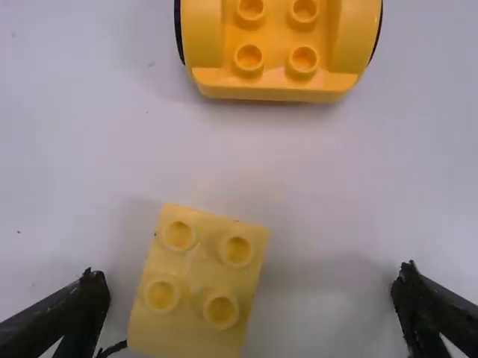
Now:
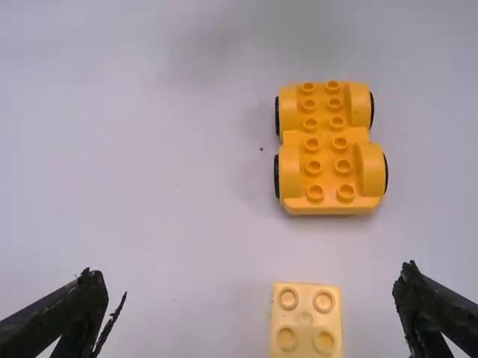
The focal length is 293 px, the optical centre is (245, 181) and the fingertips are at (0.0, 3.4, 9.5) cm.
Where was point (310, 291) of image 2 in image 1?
[215, 232]
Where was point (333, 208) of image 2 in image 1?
[277, 90]
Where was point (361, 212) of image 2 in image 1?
[323, 100]
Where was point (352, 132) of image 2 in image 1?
out of view
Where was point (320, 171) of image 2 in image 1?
[262, 17]
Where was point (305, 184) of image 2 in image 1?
[231, 42]
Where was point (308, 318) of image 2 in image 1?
[202, 271]
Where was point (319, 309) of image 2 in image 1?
[223, 260]
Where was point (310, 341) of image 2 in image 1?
[198, 306]
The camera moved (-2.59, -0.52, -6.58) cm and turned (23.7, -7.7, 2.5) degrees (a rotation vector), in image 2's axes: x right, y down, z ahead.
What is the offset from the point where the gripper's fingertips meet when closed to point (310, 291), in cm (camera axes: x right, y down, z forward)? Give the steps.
Same point in image 1: (215, 232)
Lens distortion: small
Without the rotation = (215, 232) rotated by (-23.7, 7.7, -2.5) degrees = (259, 376)
Shift in y = 376 - 291 = 85 px
Pixels from centre = 376 - 181 = 195 px
Depth = (focal length × move down - pixels from centre × move ahead) / shift = (293 × (-0.52) - 195 × (-6.58)) / 85 = (-152.36 - (-1283.1)) / 85 = 1130.74 / 85 = 13.3 cm
Right of the camera = (x - centre x) × depth / focal length = (310 - 245) × 13.3 / 293 = 3.0 cm
Down from the camera = (y - centre y) × depth / focal length = (291 - 181) × 13.3 / 293 = 5.0 cm
From the fingertips = (right, down, depth) - fingertips = (3.0, 5.0, 13.3) - (0.0, 3.4, 9.5) = (3.0, 1.6, 3.8) cm
If I closed now, would that point be between the fingertips? no
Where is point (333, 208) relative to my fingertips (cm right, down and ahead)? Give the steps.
Same point in image 1: (277, 90)
Lens distortion: small
Without the rotation = (277, 90) rotated by (-23.7, 7.7, -2.5) degrees = (315, 211)
Shift in x = 315 - 333 = -18 px
Pixels from centre = 315 - 245 = 70 px
Depth = (focal length × move right - pixels from centre × move ahead) / shift = (293 × (-2.59) - 70 × (-6.58)) / (-18) = (-758.87 - (-460.6)) / (-18) = -298.27 / (-18) = 16.6 cm
Right of the camera = (x - centre x) × depth / focal length = (333 - 245) × 16.6 / 293 = 5.0 cm
Down from the camera = (y - centre y) × depth / focal length = (208 - 181) × 16.6 / 293 = 1.5 cm
From the fingertips = (right, down, depth) - fingertips = (5.0, 1.5, 16.6) - (0.0, 3.4, 9.5) = (5.0, -1.9, 7.1) cm
If I closed now, would that point be between the fingertips? no
